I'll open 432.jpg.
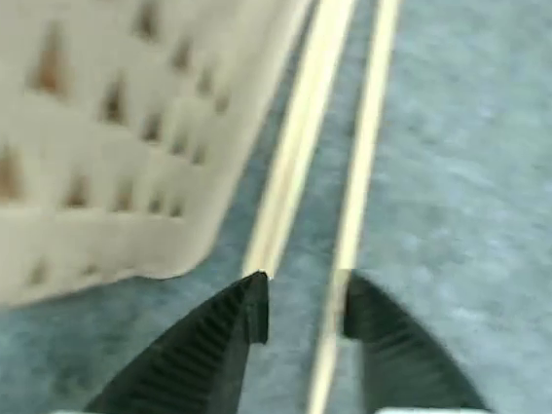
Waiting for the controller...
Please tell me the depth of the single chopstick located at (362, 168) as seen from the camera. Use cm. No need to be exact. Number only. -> 15
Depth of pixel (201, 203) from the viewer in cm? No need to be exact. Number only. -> 15
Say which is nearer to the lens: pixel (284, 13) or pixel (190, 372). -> pixel (190, 372)
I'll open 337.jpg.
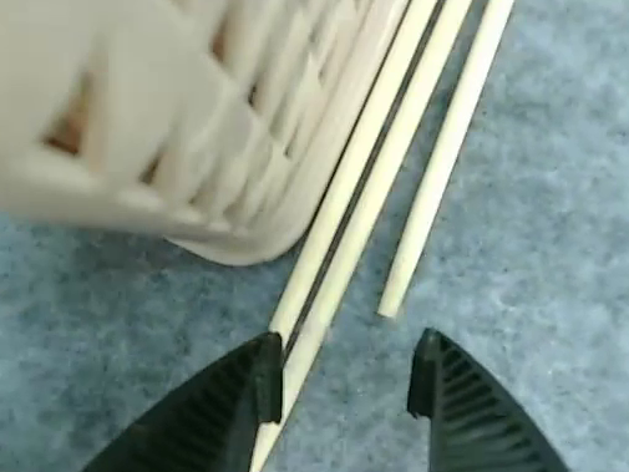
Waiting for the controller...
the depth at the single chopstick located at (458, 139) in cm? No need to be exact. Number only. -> 14
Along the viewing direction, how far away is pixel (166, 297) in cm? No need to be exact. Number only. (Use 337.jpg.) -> 15
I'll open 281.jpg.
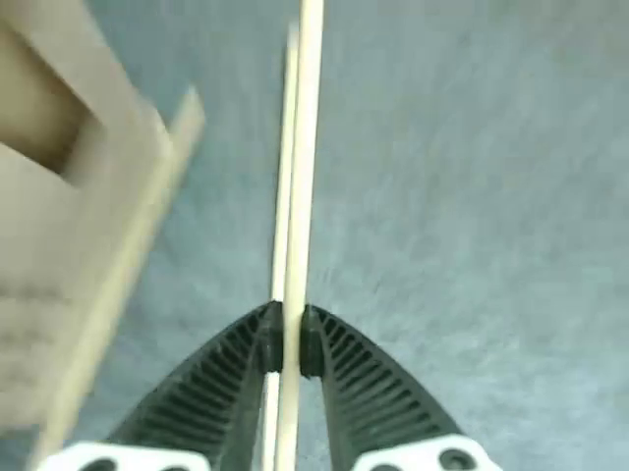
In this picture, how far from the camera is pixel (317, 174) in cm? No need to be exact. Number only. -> 22
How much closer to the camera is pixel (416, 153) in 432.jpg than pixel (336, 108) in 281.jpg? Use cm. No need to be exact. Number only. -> 7
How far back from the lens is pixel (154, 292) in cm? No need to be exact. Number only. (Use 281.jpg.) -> 20
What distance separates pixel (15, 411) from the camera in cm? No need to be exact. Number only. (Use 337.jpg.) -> 15
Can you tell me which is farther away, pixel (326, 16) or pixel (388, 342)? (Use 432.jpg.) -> pixel (326, 16)
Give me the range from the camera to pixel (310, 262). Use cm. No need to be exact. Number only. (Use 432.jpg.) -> 15
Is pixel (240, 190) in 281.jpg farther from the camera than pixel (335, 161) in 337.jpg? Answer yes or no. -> Yes.
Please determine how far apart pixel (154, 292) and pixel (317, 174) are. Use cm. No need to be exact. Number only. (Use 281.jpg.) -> 9
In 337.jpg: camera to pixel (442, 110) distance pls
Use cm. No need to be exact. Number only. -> 14
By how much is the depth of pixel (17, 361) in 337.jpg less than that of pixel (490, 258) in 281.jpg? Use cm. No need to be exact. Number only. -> 7
